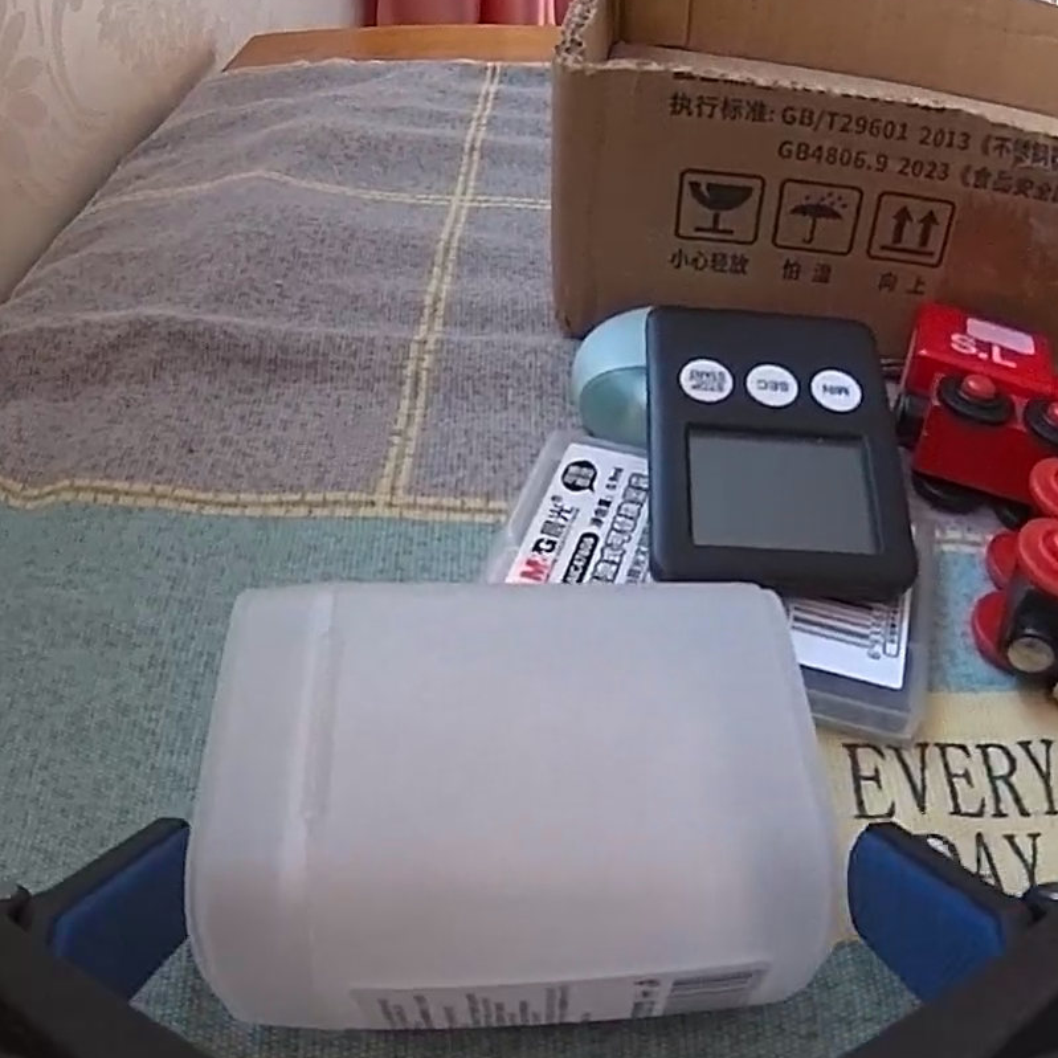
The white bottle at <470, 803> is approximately 80 millimeters in width.
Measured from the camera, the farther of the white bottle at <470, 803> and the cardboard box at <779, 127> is the cardboard box.
